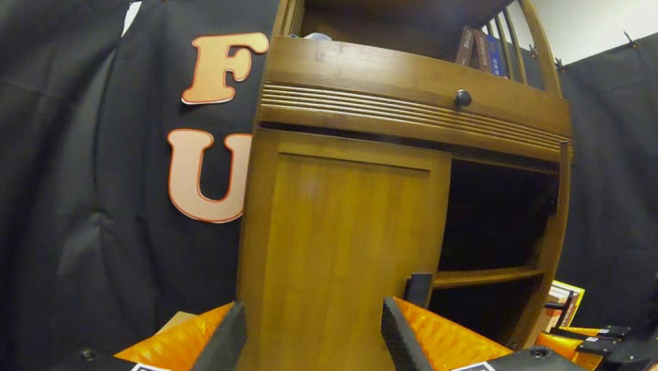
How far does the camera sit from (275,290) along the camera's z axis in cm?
36.3

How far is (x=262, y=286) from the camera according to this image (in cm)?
36.1

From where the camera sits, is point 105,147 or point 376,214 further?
point 105,147

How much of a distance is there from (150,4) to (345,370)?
4.755ft

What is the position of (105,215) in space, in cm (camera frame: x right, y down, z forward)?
(-69.4, 11.6, 69.8)

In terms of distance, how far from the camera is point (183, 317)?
2.397 ft

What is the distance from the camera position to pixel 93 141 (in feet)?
2.18

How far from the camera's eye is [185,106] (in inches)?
30.78

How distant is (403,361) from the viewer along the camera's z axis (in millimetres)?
100

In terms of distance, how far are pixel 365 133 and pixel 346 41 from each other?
0.54 m

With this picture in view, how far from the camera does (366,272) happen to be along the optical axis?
375mm

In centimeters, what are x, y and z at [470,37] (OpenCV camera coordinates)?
(37.1, -42.0, 58.3)

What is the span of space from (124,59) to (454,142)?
1.06m

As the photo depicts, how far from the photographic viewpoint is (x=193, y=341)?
9.5 cm

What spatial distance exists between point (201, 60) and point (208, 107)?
0.20m

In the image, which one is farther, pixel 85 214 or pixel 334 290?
pixel 85 214

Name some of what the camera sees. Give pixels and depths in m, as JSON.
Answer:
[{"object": "round knob", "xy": [463, 97], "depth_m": 0.348}, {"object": "dark handle", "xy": [417, 288], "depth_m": 0.357}, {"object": "wooden shoe cabinet", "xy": [345, 79], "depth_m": 0.353}]

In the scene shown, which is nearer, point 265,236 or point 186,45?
point 265,236
